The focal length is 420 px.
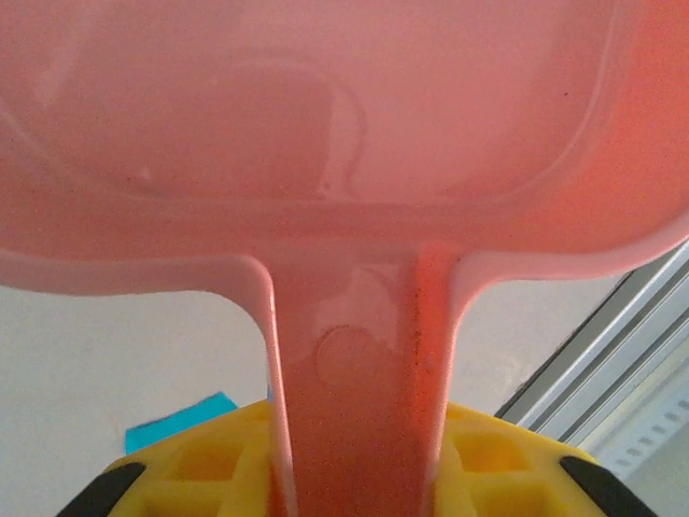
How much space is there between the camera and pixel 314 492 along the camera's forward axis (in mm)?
64

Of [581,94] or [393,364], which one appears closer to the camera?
[393,364]

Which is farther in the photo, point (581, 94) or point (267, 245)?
point (581, 94)

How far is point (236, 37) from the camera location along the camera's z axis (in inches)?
3.06

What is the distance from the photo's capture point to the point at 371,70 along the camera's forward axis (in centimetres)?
8.1

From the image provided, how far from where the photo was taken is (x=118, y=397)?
0.523 ft

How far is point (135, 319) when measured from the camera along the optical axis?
5.75 inches

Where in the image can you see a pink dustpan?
[345,140]

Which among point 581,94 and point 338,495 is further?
point 581,94

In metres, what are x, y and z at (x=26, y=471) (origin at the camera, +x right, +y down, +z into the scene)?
(-0.125, 0.083, 0.164)

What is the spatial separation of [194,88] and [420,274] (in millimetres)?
54

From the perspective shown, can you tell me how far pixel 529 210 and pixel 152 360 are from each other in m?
0.138

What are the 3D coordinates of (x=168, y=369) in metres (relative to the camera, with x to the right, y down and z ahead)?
(-0.067, 0.042, 0.159)

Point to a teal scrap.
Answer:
[178,422]

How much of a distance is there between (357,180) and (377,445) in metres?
0.048

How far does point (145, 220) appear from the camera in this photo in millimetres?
70

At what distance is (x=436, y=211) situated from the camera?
81 millimetres

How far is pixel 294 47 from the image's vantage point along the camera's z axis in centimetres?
7.9

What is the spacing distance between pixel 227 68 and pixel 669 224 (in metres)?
0.078
